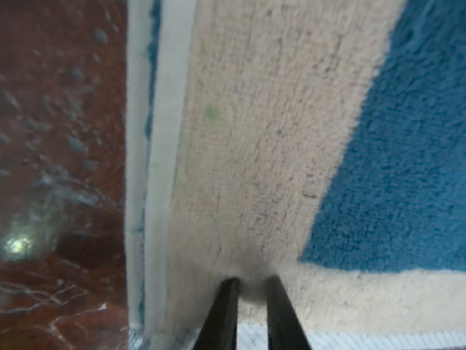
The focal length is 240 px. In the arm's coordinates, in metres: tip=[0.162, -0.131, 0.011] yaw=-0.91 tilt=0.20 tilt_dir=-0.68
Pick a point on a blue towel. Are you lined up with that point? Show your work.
Blue towel: at (462, 185)
Where the gripper would land: (247, 289)
Offset right in the image: about 0.073 m
Offset up in the image: about 0.042 m
Image right, in the arm's axes = (cos(yaw), sin(yaw)) = (cos(-0.91), sin(-0.91)) = (0.614, -0.790)
Image up, in the arm's axes = (-sin(yaw), cos(yaw)) = (0.790, 0.614)
Move = offset right * image right + offset up * image up = 0.073 * (0.614, -0.790) + 0.042 * (0.790, 0.614) = (0.078, -0.032) m
New position = tip + move = (0.162, -0.131) + (0.078, -0.032) = (0.240, -0.163) m
Length of the move = sqrt(0.078^2 + (-0.032)^2) = 0.084 m
Lined up (within 0.02 m)? 0.084 >= 0.02, so no
